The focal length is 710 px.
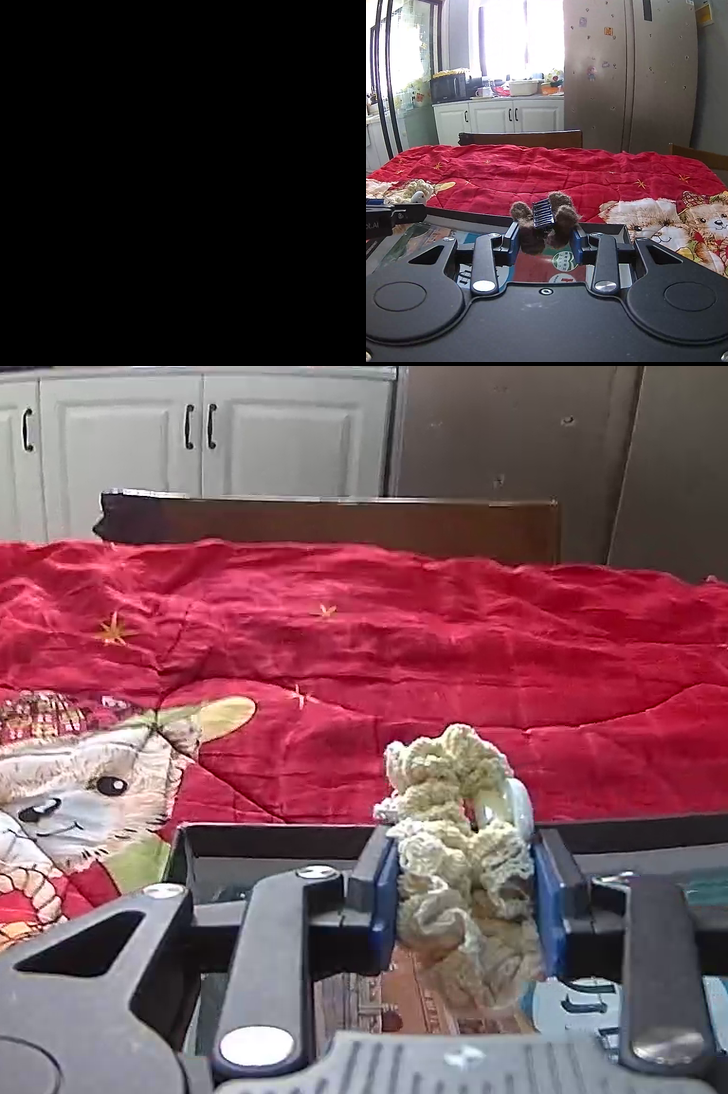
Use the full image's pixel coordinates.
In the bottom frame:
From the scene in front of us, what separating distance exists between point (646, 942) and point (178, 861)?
17.4 cm

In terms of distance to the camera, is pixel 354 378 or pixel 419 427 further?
pixel 354 378

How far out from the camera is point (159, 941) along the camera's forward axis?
85 mm

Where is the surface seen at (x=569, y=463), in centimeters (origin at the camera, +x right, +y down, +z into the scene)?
(38.6, -51.1, 124.6)

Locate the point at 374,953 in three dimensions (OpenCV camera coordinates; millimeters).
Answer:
(1, 35, 107)

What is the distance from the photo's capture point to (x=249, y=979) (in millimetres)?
79

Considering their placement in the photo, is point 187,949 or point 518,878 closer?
point 187,949

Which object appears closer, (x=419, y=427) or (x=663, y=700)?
(x=663, y=700)

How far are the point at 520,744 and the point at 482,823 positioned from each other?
0.19 meters

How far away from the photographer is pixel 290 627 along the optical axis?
41.8 cm

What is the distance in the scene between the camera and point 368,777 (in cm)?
32.1

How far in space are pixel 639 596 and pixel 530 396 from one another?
86.1cm

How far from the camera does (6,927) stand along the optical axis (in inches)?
8.98

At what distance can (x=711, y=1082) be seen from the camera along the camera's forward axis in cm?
5.6

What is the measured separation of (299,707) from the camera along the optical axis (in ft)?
1.19

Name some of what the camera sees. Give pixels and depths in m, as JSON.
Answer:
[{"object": "cream crocheted scrunchie", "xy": [461, 858], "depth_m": 0.139}, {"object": "shallow black tray", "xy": [673, 828], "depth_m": 0.246}, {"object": "red quilt", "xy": [380, 640], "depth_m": 0.417}]

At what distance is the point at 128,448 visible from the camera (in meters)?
1.58

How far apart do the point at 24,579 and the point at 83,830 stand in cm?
26.3
